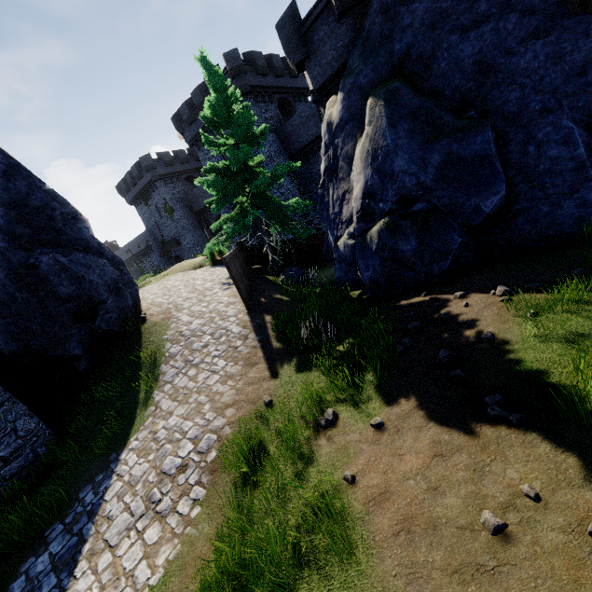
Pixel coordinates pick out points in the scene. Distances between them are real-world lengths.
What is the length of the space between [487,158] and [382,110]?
11.2 ft

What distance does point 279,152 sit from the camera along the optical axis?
90.8 feet

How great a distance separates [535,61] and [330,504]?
11252 millimetres

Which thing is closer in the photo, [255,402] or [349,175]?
[255,402]

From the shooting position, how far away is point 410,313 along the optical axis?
25.2 ft

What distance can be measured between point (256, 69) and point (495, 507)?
109ft

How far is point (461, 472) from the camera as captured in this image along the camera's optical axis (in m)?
3.60

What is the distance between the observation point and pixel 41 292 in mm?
8432

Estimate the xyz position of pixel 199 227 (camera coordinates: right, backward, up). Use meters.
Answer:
(-13.98, -43.36, 10.05)

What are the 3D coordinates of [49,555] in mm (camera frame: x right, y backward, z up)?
(-4159, -5026, -4375)

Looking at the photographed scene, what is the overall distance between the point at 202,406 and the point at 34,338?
5724 millimetres

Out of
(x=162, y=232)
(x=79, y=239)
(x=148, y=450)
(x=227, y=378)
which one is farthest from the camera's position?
(x=162, y=232)

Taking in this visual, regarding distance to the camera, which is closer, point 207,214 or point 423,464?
point 423,464

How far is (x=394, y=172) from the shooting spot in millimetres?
8869

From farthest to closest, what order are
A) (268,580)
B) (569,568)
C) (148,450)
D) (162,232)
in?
(162,232) → (148,450) → (268,580) → (569,568)

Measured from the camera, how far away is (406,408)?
486cm

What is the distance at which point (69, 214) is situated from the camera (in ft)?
32.2

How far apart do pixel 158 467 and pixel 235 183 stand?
470 inches

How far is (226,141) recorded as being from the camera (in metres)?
14.3

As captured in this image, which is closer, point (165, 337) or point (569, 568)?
point (569, 568)

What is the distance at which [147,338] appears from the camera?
1045 centimetres

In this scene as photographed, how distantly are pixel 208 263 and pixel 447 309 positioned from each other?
15.6m

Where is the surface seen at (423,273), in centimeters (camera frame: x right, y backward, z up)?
(372, -870, 66)
